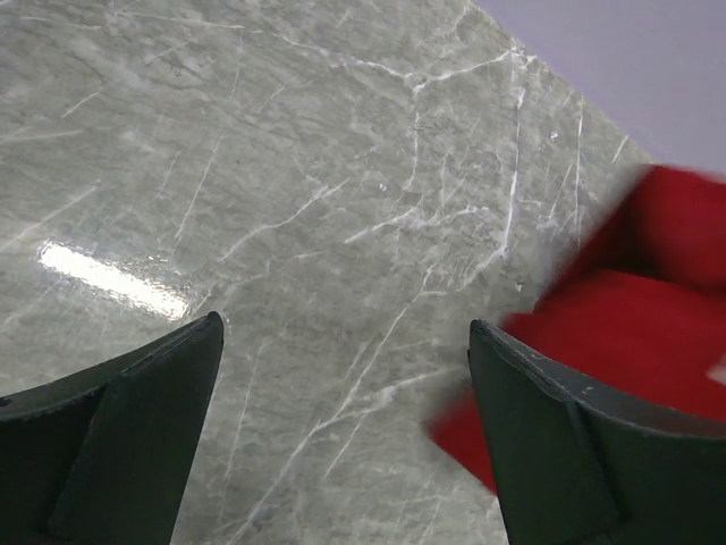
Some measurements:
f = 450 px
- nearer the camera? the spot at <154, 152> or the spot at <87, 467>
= spot at <87, 467>
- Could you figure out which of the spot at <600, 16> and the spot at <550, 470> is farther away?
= spot at <600, 16>
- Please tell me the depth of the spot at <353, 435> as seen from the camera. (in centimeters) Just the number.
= 34.8
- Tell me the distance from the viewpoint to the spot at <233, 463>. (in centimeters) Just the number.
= 30.6
